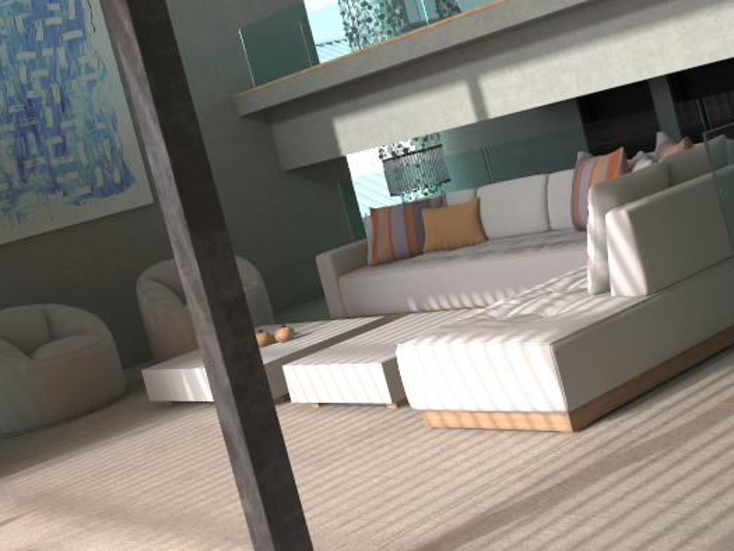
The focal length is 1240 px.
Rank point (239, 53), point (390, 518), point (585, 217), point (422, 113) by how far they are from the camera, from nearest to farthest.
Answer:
point (390, 518)
point (585, 217)
point (422, 113)
point (239, 53)

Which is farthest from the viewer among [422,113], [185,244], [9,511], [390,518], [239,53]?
[239,53]

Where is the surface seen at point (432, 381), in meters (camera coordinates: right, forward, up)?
(0.28, 5.31, -0.44)

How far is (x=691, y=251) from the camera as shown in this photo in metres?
5.18

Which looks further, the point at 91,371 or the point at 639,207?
the point at 91,371

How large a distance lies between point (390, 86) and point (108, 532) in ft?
17.0

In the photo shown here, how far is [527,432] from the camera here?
499 centimetres

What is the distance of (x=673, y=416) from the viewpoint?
4625 millimetres

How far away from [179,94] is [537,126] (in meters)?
7.65

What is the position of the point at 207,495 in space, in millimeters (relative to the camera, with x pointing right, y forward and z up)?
(-667, 5521, -924)

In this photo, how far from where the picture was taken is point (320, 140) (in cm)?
1071

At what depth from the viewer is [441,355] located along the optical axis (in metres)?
5.22

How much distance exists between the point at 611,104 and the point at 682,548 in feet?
24.2

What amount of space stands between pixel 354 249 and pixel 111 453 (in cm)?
260

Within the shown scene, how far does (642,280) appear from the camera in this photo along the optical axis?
16.5ft

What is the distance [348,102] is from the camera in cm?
1024

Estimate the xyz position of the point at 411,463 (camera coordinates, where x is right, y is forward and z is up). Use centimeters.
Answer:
(18, 506, -74)

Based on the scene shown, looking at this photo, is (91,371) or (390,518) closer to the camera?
(390,518)

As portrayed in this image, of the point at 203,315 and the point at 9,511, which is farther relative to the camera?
the point at 9,511

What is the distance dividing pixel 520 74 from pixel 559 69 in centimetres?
39

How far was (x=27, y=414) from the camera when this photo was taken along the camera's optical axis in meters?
8.52

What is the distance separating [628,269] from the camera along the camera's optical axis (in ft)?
16.6

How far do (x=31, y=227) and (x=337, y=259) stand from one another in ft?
8.60
